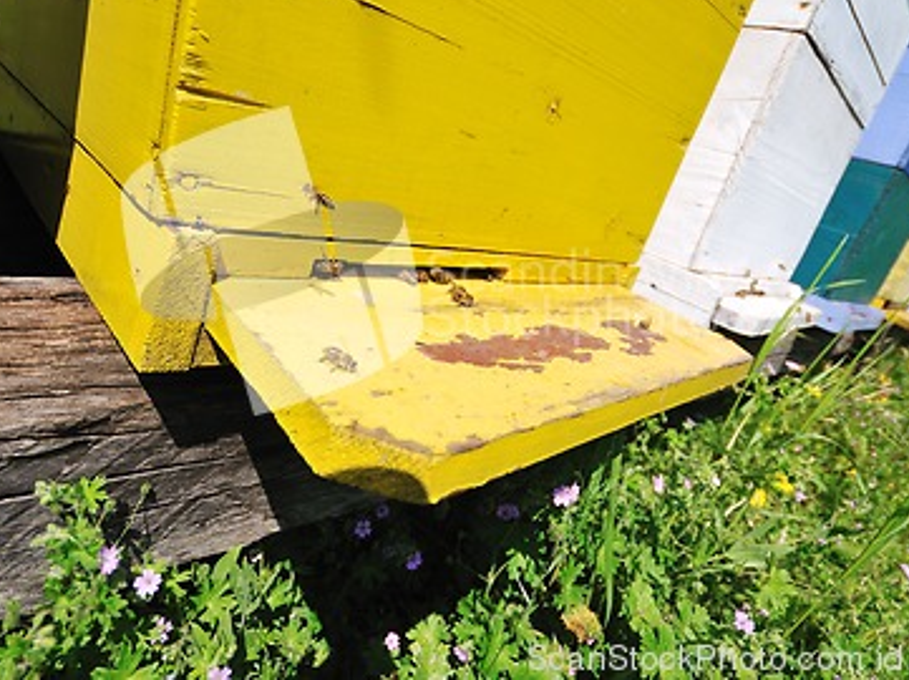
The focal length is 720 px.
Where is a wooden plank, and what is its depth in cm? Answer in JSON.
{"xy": [457, 371], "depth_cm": 41.7}
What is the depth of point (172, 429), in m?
0.49
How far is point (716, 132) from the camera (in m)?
0.79
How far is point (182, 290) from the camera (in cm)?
40.1
